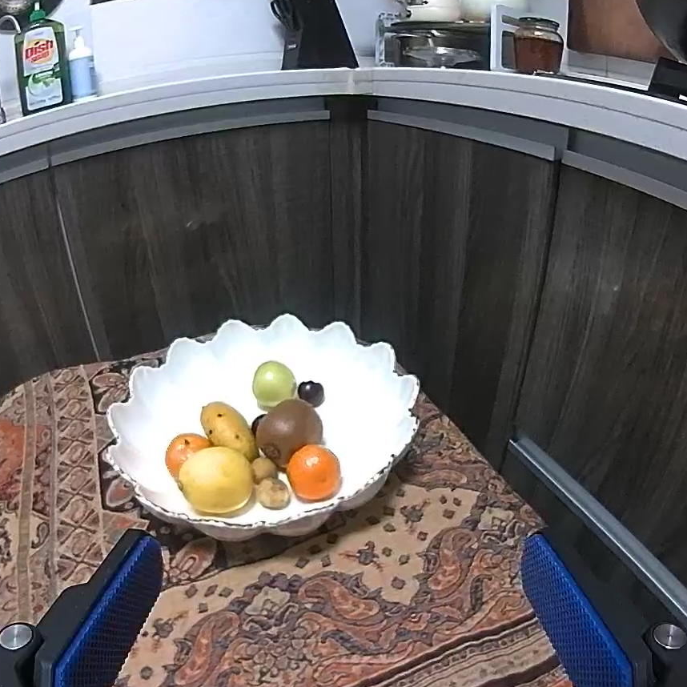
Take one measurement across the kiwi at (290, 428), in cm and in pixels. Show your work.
Physical span ≈ 5.9 cm
Opposite edges: (260, 450), (315, 412)
Span in pixels = √((315 - 260)² + (450 - 412)²) = 67 px
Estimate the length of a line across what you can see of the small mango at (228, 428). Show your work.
Physical span ≈ 5.5 cm
Opposite edges: (200, 416), (254, 439)
Span in pixels = √((254 - 200)² + (439 - 416)²) = 59 px
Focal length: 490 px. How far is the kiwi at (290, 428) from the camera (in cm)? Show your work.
Distance = focal length × physical span / span in pixels = 490 × 5.9 / 67 = 43.1 cm
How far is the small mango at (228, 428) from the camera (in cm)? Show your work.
Distance = focal length × physical span / span in pixels = 490 × 5.5 / 59 = 45.7 cm
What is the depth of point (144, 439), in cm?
44.8
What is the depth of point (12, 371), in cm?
62.8
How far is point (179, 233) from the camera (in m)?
0.648
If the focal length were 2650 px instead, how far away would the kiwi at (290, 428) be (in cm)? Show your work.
Distance = focal length × physical span / span in pixels = 2650 × 5.9 / 67 = 233.4 cm
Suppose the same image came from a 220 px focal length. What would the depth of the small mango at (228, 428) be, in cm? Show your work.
Distance = focal length × physical span / span in pixels = 220 × 5.5 / 59 = 20.5 cm
